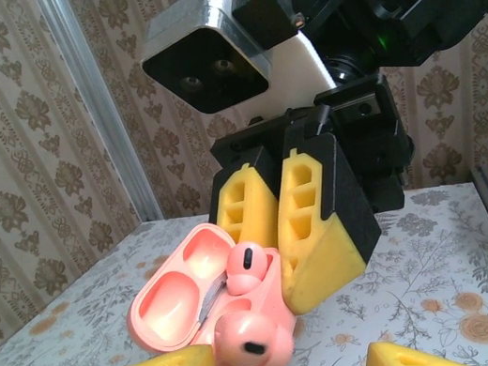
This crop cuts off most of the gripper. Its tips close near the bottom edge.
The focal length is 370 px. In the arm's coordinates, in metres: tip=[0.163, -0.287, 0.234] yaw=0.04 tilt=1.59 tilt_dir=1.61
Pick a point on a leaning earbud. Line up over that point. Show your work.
Leaning earbud: at (253, 341)
Going straight down, the gripper lands: below the picture
Offset right in the picture ≈ -0.012 m
Offset up in the picture ≈ 0.015 m
Picture right, in the arm's axes = (cos(yaw), sin(yaw)) = (cos(0.04), sin(0.04)) = (0.999, 0.040)
Picture up, in the arm's axes = (-sin(yaw), cos(yaw)) = (-0.040, 0.999)
Move = offset right * picture right + offset up * picture up = -0.012 * (0.999, 0.040) + 0.015 * (-0.040, 0.999) = (-0.013, 0.015) m
Target = tip + move = (0.163, -0.287) + (-0.013, 0.015) = (0.150, -0.272) m
Distance to move = sqrt((-0.013)^2 + 0.015^2) = 0.01985 m
Lined up to begin with (within 0.02 m)? 0.01985 < 0.02, so yes
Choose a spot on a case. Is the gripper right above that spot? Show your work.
Case: at (178, 304)
Going straight down, the gripper lands: below the picture
Offset right in the picture ≈ -0.037 m
Offset up in the picture ≈ 0.028 m
Picture right, in the arm's axes = (cos(yaw), sin(yaw)) = (cos(0.04), sin(0.04)) = (0.999, 0.040)
Picture up, in the arm's axes = (-sin(yaw), cos(yaw)) = (-0.040, 0.999)
Move = offset right * picture right + offset up * picture up = -0.037 * (0.999, 0.040) + 0.028 * (-0.040, 0.999) = (-0.038, 0.026) m
Target = tip + move = (0.163, -0.287) + (-0.038, 0.026) = (0.125, -0.261) m
Distance to move = sqrt((-0.038)^2 + 0.026^2) = 0.046 m
Lined up (within 0.02 m)? 0.046 >= 0.02, so no
